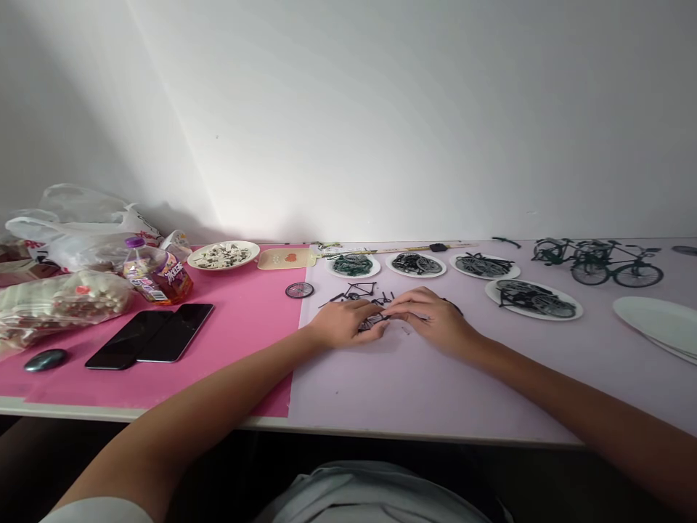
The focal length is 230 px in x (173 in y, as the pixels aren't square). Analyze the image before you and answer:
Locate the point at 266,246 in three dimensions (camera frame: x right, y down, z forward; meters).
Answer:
(-0.287, -0.071, 0.761)

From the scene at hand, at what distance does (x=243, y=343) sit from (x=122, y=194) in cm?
74.4

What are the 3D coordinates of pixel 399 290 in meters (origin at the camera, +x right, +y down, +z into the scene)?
(0.111, 0.090, 0.553)

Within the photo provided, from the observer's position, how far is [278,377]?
0.306 metres

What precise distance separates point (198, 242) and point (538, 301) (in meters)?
0.961

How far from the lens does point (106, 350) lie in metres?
0.432

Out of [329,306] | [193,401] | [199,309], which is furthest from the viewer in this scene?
[199,309]

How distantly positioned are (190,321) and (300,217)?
0.505 metres

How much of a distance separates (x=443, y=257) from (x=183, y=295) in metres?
0.687

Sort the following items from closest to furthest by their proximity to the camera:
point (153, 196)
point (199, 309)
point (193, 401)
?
point (193, 401) < point (199, 309) < point (153, 196)

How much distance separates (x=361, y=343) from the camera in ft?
1.196

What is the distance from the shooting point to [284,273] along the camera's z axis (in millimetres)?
605

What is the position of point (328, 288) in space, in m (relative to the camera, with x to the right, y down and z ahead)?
(-0.049, 0.085, 0.543)

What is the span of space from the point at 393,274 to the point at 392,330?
21.5cm

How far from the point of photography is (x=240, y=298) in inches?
19.49

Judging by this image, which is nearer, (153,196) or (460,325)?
(460,325)

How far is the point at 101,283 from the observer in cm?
38.6

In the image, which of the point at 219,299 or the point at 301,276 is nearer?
the point at 219,299

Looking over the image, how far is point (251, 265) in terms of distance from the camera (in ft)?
2.069

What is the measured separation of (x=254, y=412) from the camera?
0.907 ft

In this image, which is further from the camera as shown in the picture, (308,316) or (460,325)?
(308,316)

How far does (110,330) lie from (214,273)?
273 millimetres

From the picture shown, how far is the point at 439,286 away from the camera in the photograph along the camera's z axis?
0.575 m
